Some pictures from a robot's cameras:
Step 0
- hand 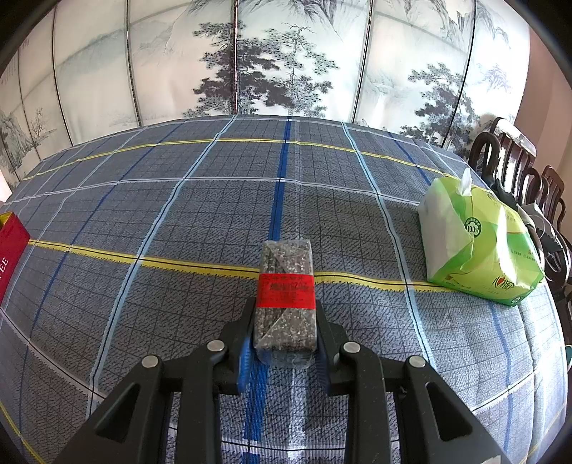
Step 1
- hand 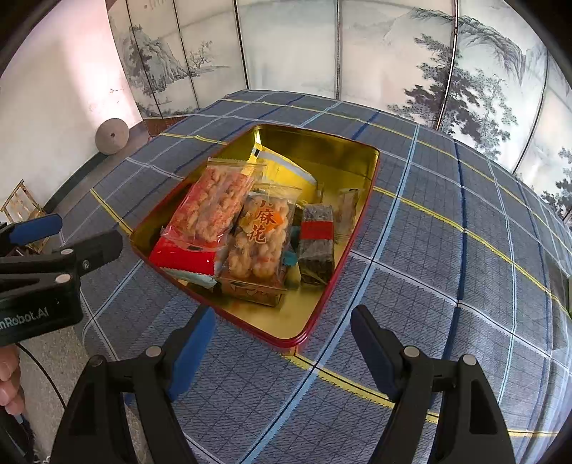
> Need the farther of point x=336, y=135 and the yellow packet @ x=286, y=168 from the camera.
Point x=336, y=135
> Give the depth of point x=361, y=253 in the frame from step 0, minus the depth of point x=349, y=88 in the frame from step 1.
-62.7cm
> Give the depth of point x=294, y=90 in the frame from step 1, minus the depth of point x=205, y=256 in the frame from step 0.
76.3cm
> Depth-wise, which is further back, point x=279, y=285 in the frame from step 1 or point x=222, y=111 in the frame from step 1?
Point x=222, y=111 in the frame from step 1
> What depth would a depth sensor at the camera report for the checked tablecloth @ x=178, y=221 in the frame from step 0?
~17.3cm
